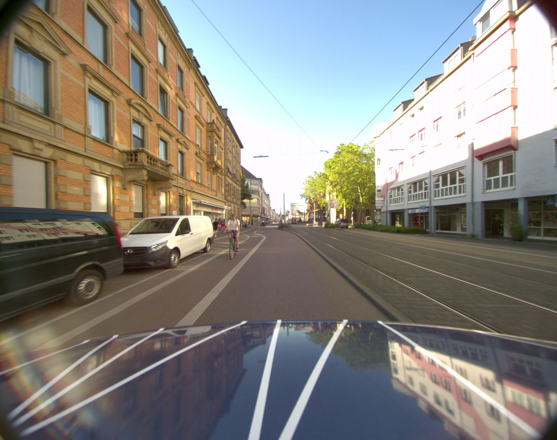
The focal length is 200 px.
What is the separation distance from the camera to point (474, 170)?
1664 cm

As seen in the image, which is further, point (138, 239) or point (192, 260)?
point (192, 260)

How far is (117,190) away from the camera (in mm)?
9912

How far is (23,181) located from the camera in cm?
656

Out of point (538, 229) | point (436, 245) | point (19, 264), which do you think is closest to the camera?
point (19, 264)

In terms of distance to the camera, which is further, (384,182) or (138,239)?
(384,182)

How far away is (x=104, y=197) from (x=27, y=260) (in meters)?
8.24

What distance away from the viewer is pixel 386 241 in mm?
14050

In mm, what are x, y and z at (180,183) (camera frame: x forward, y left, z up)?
(16205, 8226, 3208)

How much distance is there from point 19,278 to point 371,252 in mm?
10754

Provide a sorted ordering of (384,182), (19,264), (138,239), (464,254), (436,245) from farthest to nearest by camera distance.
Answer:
1. (384,182)
2. (436,245)
3. (464,254)
4. (138,239)
5. (19,264)

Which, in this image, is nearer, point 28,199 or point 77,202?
point 28,199

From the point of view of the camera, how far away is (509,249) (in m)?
11.9

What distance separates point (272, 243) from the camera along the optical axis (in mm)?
13917

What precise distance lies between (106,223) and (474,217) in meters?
23.9

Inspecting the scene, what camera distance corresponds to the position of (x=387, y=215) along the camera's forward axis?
99.2 feet

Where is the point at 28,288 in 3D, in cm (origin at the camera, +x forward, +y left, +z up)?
(295, 379, -100)

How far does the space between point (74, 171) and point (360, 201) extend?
49811 mm

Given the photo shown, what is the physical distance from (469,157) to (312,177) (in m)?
61.9

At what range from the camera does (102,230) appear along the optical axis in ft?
14.2

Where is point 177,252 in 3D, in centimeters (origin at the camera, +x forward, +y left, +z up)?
(683, 358, -106)

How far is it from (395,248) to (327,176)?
36765 mm

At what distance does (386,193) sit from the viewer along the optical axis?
3090cm
